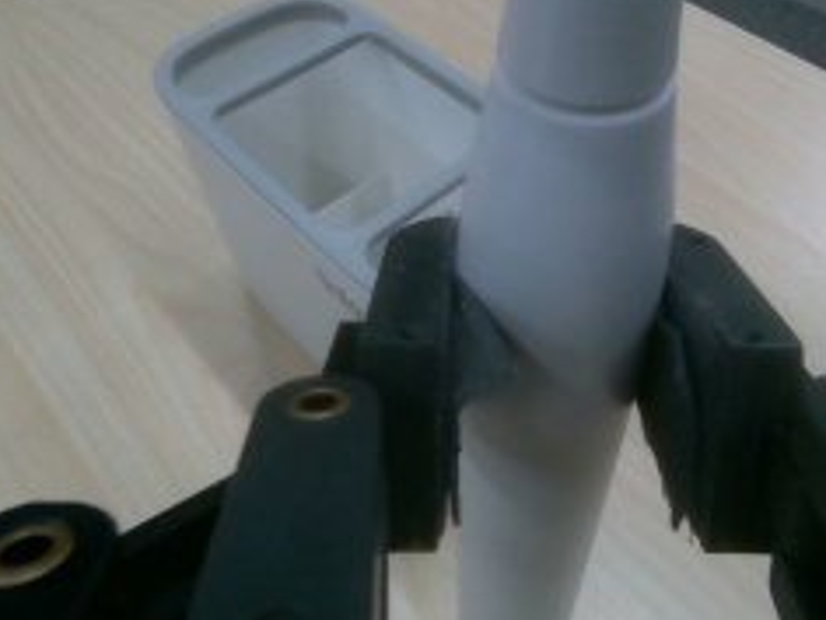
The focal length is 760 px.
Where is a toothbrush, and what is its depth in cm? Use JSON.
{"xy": [579, 190], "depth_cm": 7.8}
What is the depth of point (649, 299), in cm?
8.8
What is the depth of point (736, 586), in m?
0.254
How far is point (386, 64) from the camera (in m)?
0.274
